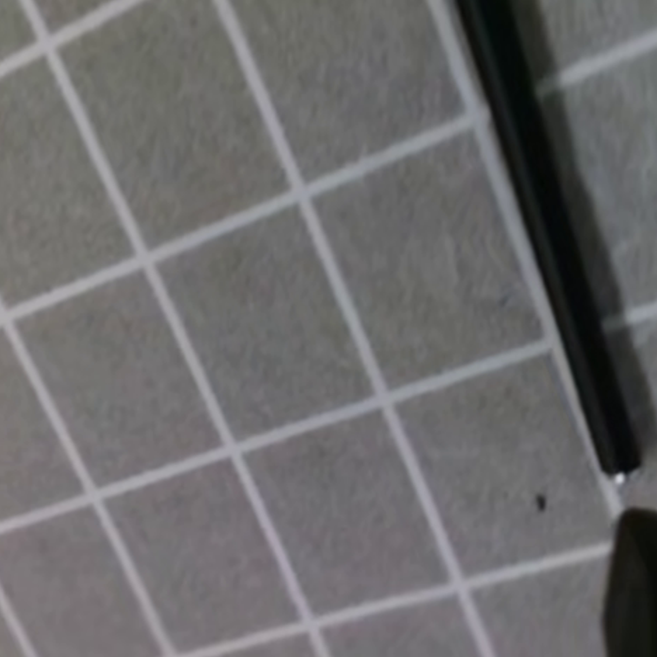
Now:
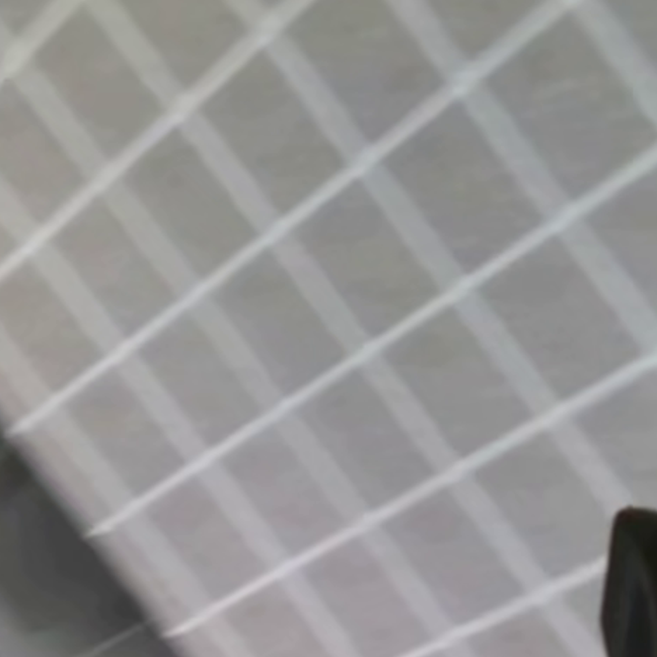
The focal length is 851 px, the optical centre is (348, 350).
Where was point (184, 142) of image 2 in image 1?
out of view
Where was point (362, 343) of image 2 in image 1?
out of view
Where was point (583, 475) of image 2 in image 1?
[66, 447]
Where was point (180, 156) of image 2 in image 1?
out of view
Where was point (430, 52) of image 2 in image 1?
out of view
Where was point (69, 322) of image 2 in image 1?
out of view
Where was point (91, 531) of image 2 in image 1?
out of view
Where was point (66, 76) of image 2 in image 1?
out of view
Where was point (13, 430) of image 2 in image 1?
out of view
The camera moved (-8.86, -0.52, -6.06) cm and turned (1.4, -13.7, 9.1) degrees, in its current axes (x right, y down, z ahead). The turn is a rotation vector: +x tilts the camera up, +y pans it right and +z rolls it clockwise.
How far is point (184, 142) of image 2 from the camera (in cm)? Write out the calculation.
In image 1: out of view, so can't triangulate
Depth ≈ 28.1 cm
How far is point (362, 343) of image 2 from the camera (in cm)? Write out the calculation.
In image 1: out of view, so can't triangulate
Depth ≈ 28.5 cm
